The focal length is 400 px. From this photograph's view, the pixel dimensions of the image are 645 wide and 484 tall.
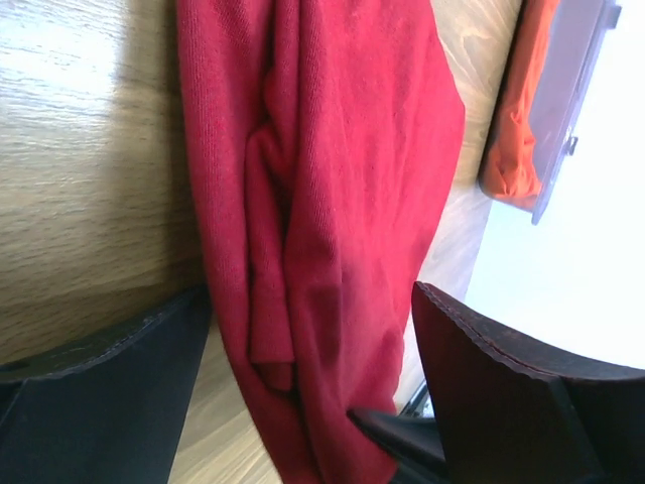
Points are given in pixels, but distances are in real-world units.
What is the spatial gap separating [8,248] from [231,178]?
2.21 inches

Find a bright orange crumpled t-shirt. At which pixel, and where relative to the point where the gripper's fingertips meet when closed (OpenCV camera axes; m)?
(514, 121), offset (0.246, -0.176, 0.347)

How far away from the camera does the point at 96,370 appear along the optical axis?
0.255 feet

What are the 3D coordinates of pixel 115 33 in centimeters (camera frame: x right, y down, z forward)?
(-5.2, -5.3, 9.7)

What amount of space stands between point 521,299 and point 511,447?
32.36 inches

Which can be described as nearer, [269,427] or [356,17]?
[269,427]

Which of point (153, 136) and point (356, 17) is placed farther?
point (356, 17)

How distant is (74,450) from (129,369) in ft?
0.070

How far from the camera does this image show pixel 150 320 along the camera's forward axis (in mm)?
104

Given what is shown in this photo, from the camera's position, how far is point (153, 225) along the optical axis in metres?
0.123

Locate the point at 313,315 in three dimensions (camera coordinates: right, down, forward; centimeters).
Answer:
(-0.4, 2.1, 12.5)

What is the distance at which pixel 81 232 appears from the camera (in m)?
0.104

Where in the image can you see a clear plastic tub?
(579, 91)

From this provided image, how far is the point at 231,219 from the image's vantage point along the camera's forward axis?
0.116m

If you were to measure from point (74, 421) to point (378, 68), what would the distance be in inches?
6.52

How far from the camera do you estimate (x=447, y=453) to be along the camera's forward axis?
11.1 cm

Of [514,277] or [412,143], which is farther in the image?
[514,277]

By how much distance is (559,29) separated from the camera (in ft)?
1.976

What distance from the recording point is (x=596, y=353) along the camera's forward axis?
0.759 m
